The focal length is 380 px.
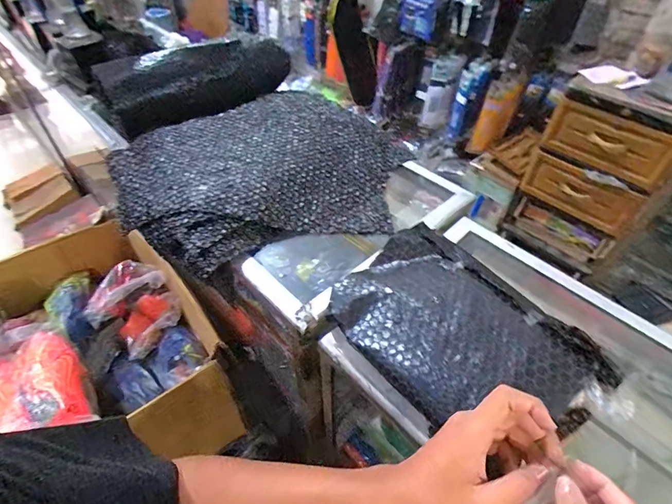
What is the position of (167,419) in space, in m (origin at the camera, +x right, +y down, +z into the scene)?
(-0.323, 0.322, 0.733)

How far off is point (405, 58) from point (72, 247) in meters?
1.786

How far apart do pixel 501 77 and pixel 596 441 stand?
5.020 feet

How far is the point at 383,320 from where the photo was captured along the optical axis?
49.5cm

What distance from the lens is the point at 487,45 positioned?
5.698ft

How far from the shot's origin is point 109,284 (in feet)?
3.074

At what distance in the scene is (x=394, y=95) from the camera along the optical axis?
223.5 cm

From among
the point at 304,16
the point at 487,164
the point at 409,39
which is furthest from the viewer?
the point at 304,16

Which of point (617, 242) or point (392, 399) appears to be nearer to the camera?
point (392, 399)

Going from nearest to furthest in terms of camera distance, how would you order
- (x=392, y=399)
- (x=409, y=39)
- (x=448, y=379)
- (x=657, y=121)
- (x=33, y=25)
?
(x=448, y=379)
(x=392, y=399)
(x=33, y=25)
(x=657, y=121)
(x=409, y=39)

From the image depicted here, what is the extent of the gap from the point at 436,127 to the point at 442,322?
6.341ft

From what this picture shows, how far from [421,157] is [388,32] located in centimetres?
70.5

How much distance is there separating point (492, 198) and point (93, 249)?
158.6 cm

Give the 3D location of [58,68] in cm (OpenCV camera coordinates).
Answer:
(-72.5, -48.0, 100.2)

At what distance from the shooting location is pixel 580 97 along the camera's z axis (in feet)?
4.261

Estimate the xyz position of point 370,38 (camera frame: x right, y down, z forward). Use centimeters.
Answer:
(19.4, -121.4, 217.3)

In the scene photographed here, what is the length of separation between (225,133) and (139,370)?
0.584 m

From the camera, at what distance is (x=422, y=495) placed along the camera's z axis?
304 millimetres

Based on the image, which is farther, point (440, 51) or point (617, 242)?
point (440, 51)

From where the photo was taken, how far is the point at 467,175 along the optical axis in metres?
1.872

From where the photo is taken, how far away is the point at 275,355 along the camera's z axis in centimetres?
87.1

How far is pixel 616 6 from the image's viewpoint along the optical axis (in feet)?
4.828

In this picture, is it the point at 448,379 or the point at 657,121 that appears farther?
the point at 657,121
